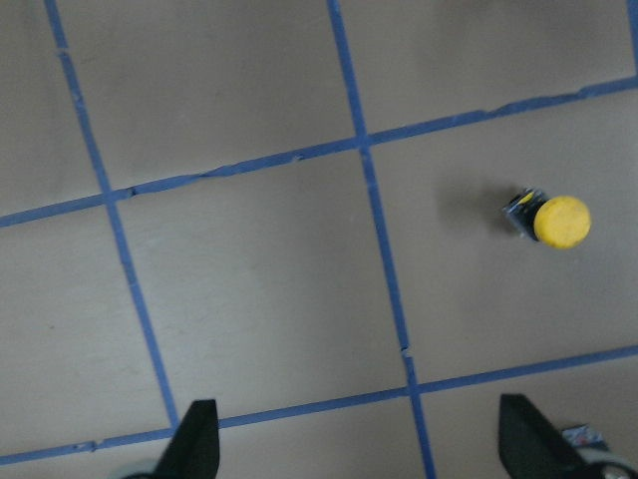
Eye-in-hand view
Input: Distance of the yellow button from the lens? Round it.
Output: The yellow button sits 13 inches from the camera.
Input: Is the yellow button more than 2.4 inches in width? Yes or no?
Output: no
